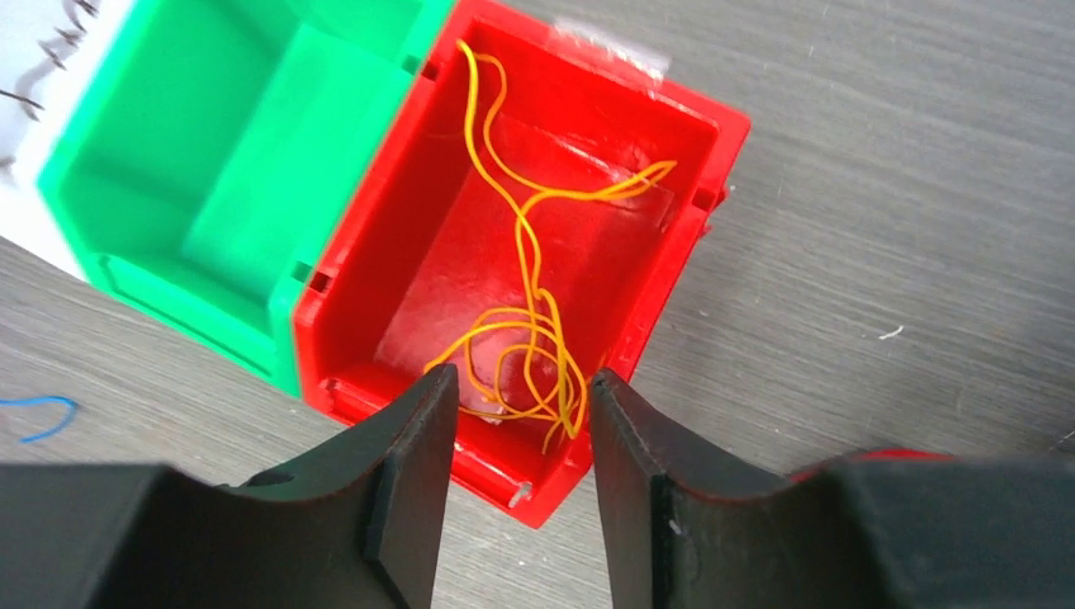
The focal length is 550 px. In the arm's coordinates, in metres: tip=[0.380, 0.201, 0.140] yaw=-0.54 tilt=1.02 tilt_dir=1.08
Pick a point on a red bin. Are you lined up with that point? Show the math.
Red bin: pixel (420, 263)
Where the gripper would land if lowered straight down: (542, 383)
Gap right in the picture ≈ -0.060 m
Gap up in the picture ≈ 0.059 m
Picture right, in the arm's axes = (cos(yaw), sin(yaw)) = (cos(-0.54), sin(-0.54)) = (0.858, -0.514)
Picture up, in the arm's axes = (-sin(yaw), cos(yaw)) = (0.514, 0.858)
Move = gap right × picture right + gap up × picture up = -0.060 × (0.858, -0.514) + 0.059 × (0.514, 0.858) = (-0.021, 0.081) m
Target = tip + move = (0.380, 0.201) + (-0.021, 0.081) = (0.359, 0.282) m
Distance to move = √((-0.021)² + 0.081²) = 0.084 m
Lined up (within 0.02 m)? 0.084 ≥ 0.02, so no
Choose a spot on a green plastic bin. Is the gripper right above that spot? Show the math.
Green plastic bin: pixel (218, 145)
Where the gripper would land if lowered straight down: (542, 383)
Gap right in the picture ≈ -0.164 m
Gap up in the picture ≈ 0.120 m
Picture right, in the arm's axes = (cos(yaw), sin(yaw)) = (cos(-0.54), sin(-0.54)) = (0.858, -0.514)
Picture up, in the arm's axes = (-sin(yaw), cos(yaw)) = (0.514, 0.858)
Move = gap right × picture right + gap up × picture up = -0.164 × (0.858, -0.514) + 0.120 × (0.514, 0.858) = (-0.079, 0.187) m
Target = tip + move = (0.380, 0.201) + (-0.079, 0.187) = (0.301, 0.388) m
Distance to move = √((-0.079)² + 0.187²) = 0.203 m
Lined up (within 0.02 m)? 0.203 ≥ 0.02, so no
